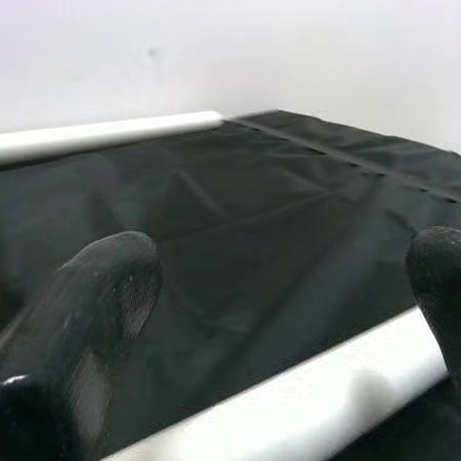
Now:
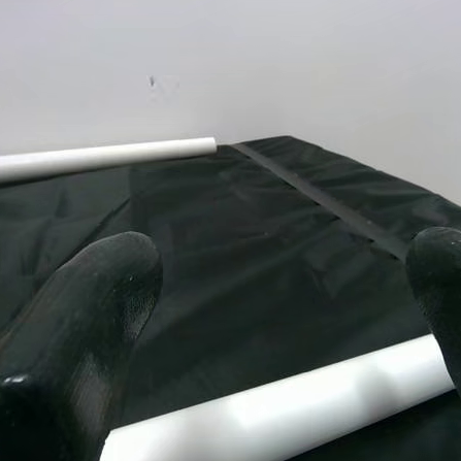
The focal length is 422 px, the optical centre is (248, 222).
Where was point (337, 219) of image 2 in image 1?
[382, 175]
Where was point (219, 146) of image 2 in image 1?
[221, 121]
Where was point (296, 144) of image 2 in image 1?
[294, 117]
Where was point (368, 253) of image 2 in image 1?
[429, 200]
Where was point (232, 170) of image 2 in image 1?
[251, 141]
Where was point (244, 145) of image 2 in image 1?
[244, 120]
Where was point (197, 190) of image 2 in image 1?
[231, 159]
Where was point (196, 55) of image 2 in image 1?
[199, 28]
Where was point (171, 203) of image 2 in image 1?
[215, 172]
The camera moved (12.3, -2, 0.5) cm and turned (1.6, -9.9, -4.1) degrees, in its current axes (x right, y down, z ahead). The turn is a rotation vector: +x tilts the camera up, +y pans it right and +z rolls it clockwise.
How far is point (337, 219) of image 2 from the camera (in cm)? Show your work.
In image 1: (382, 175)
Lens distortion: small
With the camera's turn undone = (382, 175) rotated by (-1.6, 9.9, 4.1) degrees = (470, 197)
Disparity in x = 470 − 337 = 133 px
Pixels from centre = 470 − 248 = 222 px
Depth = (focal length × move right − pixels from centre × move ahead) / disparity = (422 × 12.3 − 222 × 0.5) / 133 = (5190.6 − 111) / 133 = 5079.6 / 133 = 38.2 cm
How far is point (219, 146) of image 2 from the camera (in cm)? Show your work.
In image 1: (221, 121)
Lens distortion: small
With the camera's turn undone = (221, 121) rotated by (-1.6, 9.9, 4.1) degrees = (301, 134)
Disparity in x = 301 − 219 = 82 px
Pixels from centre = 301 − 248 = 53 px
Depth = (focal length × move right − pixels from centre × move ahead) / disparity = (422 × 12.3 − 53 × 0.5) / 82 = (5190.6 − 26.5) / 82 = 5164.1 / 82 = 63.0 cm
